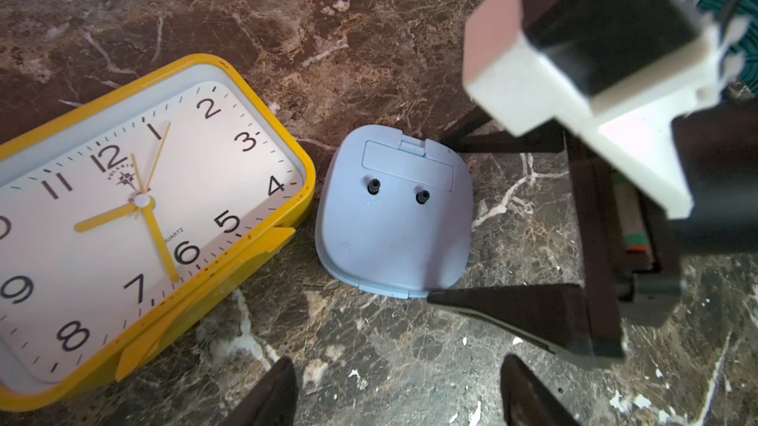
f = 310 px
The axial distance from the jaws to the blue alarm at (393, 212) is 9.1 centimeters.
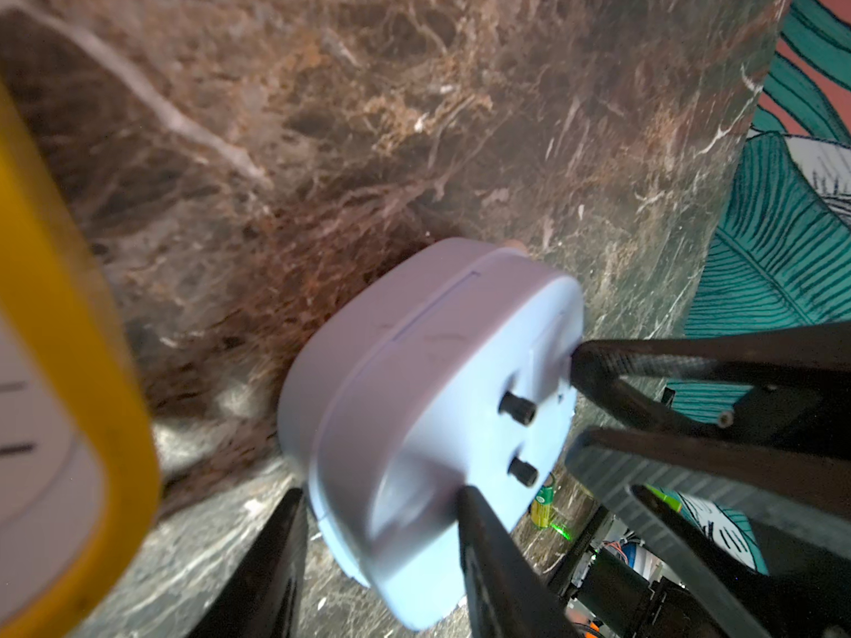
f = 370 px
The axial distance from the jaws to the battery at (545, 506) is 11.8 centimeters.
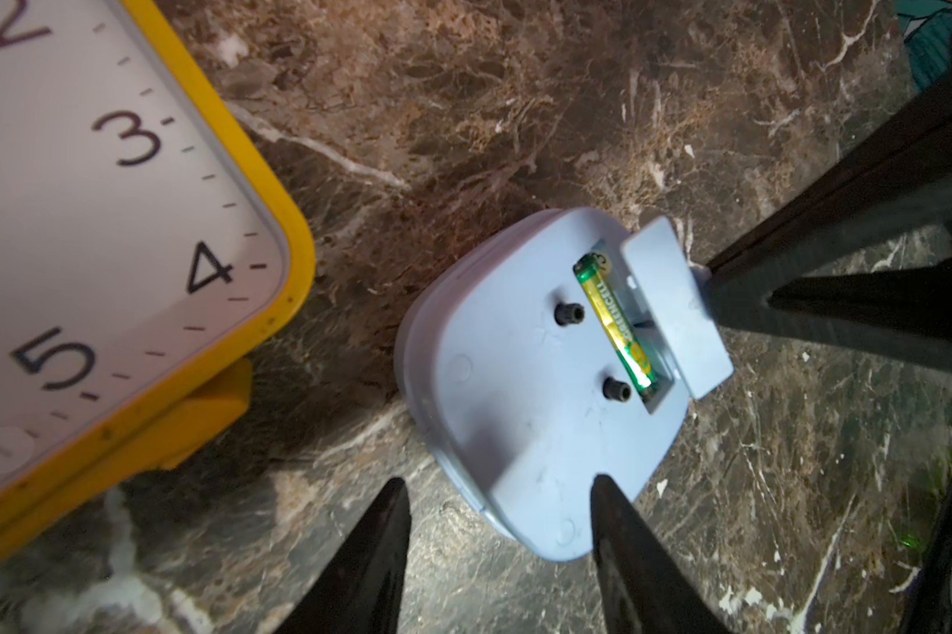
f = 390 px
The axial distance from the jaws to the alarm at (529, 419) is 2.0 centimeters.
